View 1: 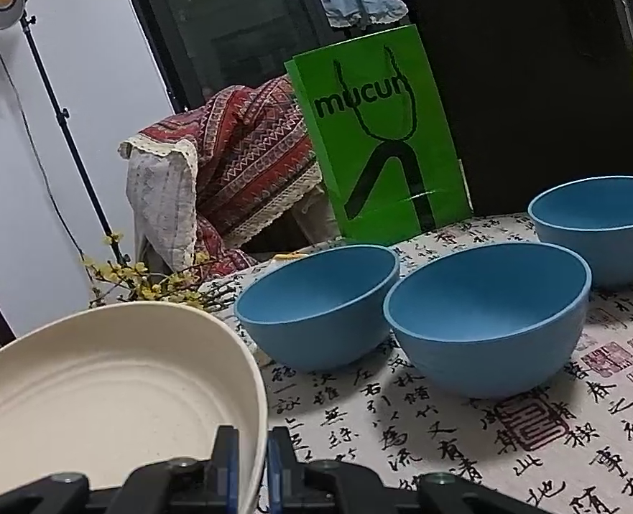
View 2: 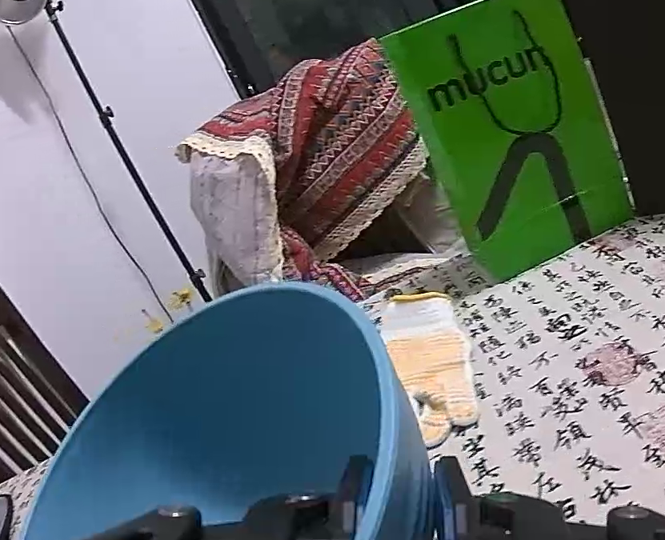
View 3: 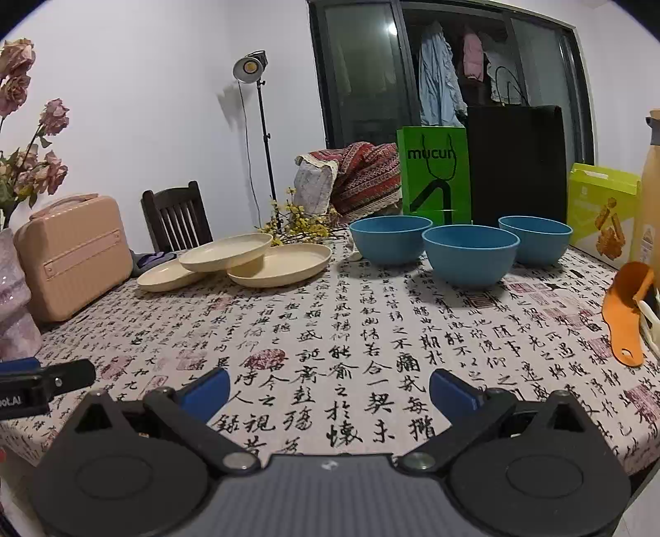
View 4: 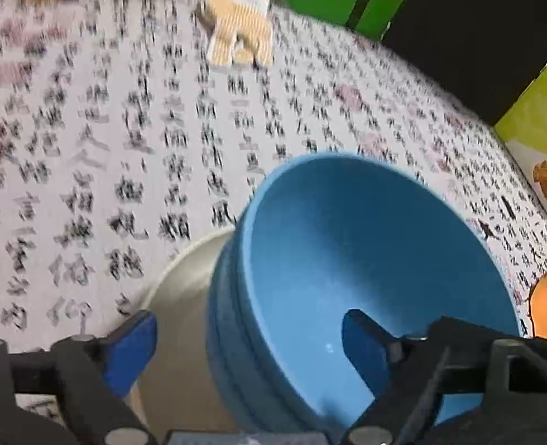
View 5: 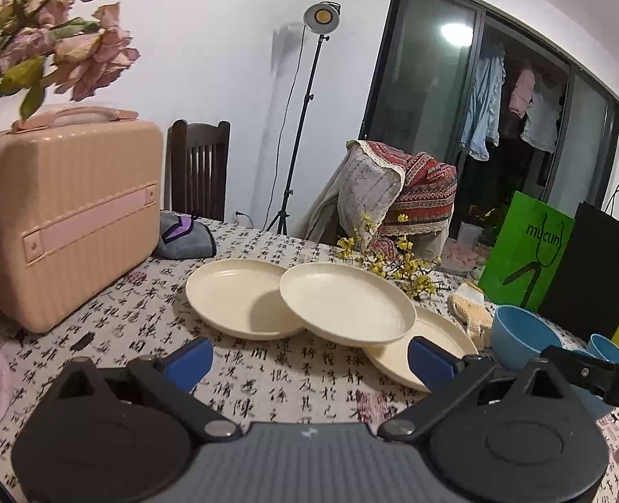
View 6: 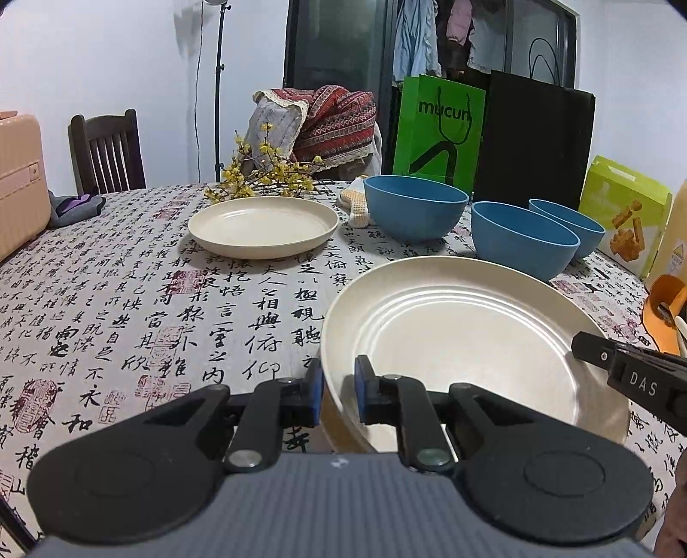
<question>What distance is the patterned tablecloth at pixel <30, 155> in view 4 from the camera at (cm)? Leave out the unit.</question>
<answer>26.5</answer>
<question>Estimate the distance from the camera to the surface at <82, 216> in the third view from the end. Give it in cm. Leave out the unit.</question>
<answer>25.7</answer>
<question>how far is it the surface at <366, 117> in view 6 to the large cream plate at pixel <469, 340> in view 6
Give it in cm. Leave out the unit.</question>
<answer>111.9</answer>
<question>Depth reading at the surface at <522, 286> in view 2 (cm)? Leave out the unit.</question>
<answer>56.6</answer>
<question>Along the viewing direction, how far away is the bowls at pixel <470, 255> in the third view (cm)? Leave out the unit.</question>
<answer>35.6</answer>
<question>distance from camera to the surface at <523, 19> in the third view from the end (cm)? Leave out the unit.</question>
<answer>53.8</answer>
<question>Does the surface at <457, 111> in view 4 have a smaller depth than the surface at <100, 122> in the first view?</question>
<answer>yes</answer>
